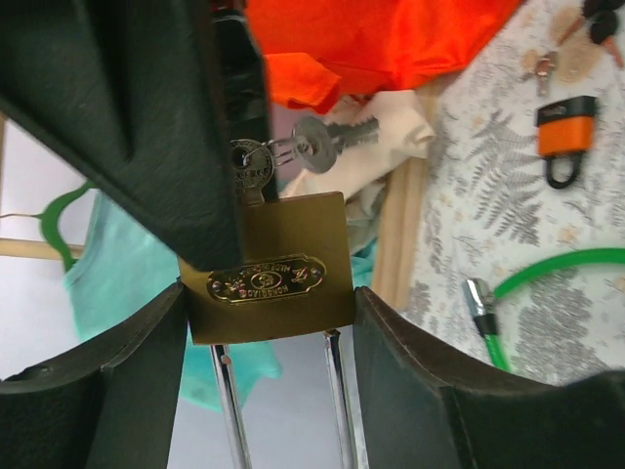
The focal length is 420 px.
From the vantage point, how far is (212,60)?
0.09 m

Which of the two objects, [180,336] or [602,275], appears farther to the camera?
[602,275]

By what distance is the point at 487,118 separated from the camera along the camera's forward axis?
47.7 centimetres

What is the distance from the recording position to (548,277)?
1.254 ft

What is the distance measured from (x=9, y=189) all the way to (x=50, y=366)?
2.382 feet

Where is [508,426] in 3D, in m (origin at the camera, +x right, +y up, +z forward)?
(0.023, -0.022, 0.051)

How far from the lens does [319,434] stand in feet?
2.32

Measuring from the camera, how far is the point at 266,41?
20.25 inches

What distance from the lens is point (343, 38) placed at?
0.57 meters

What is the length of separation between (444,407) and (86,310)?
48.9 cm

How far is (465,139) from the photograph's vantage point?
1.667 ft

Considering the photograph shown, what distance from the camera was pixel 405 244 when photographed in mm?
574

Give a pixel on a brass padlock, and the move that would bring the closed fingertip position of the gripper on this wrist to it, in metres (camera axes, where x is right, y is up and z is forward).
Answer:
(272,278), offset (0.002, 0.006, -0.013)

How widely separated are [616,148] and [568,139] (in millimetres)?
32

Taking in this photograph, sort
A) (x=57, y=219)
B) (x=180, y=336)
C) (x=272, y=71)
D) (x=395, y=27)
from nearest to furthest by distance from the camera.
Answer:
1. (x=180, y=336)
2. (x=272, y=71)
3. (x=57, y=219)
4. (x=395, y=27)

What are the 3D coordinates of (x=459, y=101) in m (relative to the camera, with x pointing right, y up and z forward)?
(0.177, 0.162, 0.527)

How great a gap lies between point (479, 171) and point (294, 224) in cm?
40.1

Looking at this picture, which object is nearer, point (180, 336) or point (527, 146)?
point (180, 336)
